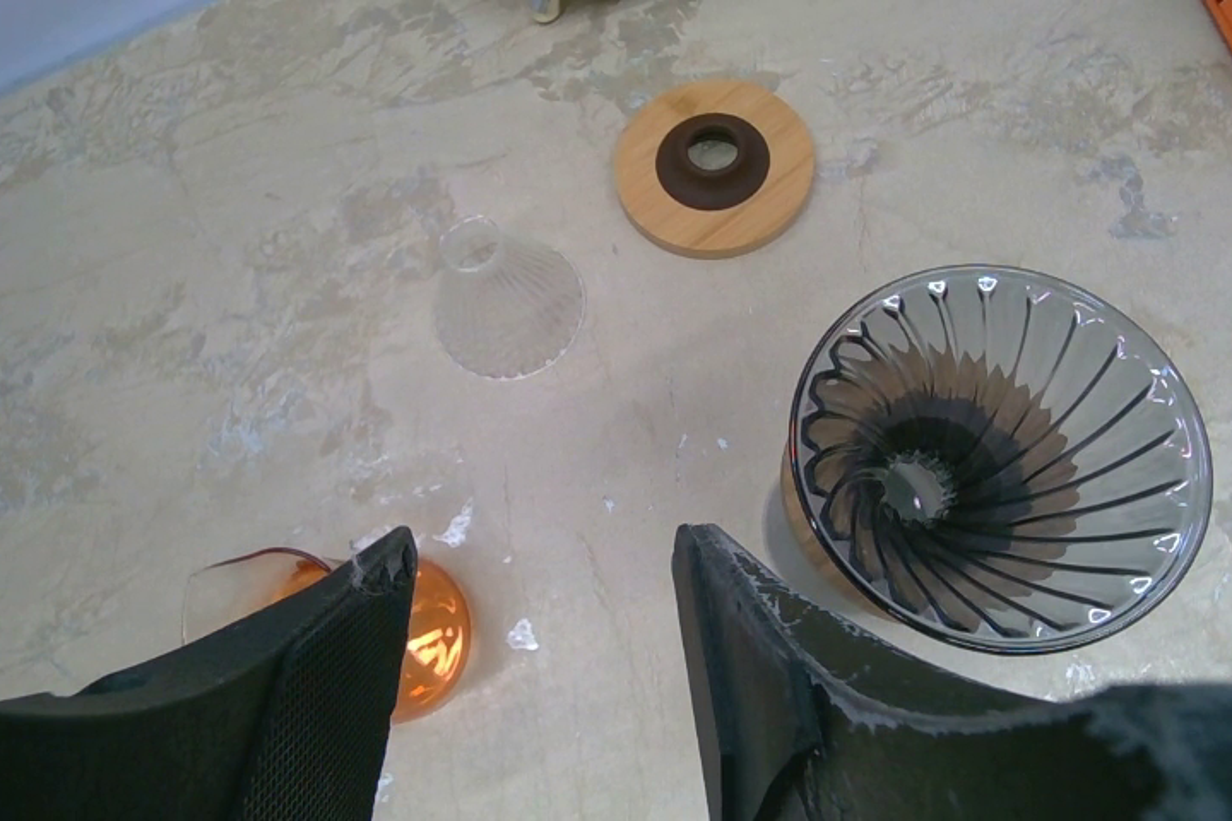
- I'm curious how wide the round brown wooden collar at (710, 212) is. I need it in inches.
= 4.7
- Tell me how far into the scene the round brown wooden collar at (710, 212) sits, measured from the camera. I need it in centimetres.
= 43.8
